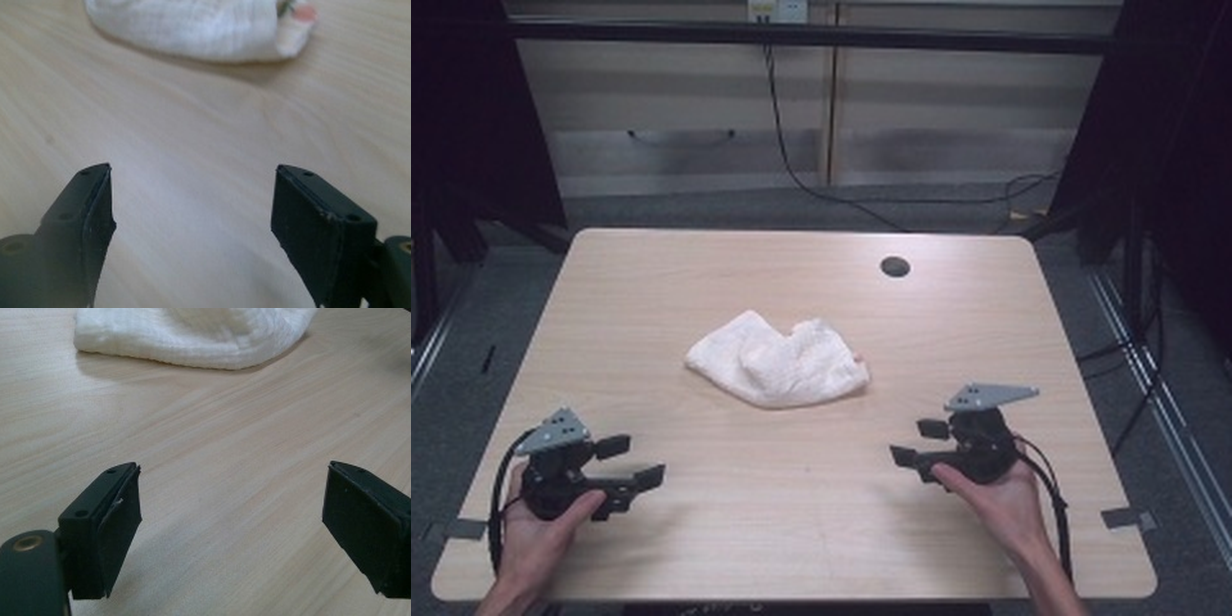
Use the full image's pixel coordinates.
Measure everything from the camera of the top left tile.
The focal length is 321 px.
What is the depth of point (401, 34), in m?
0.193
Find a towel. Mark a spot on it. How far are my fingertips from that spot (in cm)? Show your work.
Where the fingertips would meet: at (189, 186), depth ≈ 11.2 cm
Towel: at (199, 25), depth ≈ 20.6 cm
Forward = object depth − fingertip depth = 20.6 − 11.2 = 9.4 cm
Right of the fingertips ≈ 1.4 cm
Down from the fingertips ≈ -9.8 cm
Total distance = √(forward² + right² + down²) = √(9.4² + 1.4² + (-9.8)²) = 13.7 cm
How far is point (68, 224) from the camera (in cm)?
6.7
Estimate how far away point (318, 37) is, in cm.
20.4
